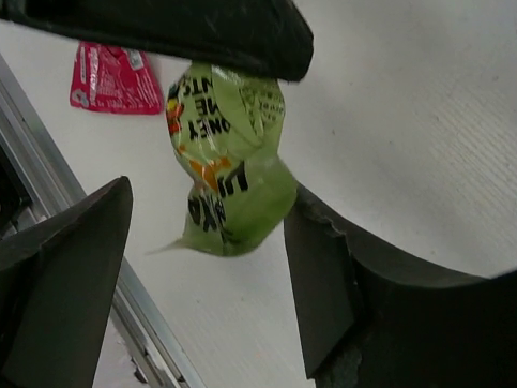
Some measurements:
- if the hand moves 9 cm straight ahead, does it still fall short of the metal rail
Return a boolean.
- True
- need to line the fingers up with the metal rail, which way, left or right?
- Left, that's it.
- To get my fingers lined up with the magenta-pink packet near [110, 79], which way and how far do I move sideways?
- About 9.0 cm to the left.
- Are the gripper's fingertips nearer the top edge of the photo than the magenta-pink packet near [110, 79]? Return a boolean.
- False.
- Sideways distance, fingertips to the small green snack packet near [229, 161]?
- Something like 0.8 cm to the right.
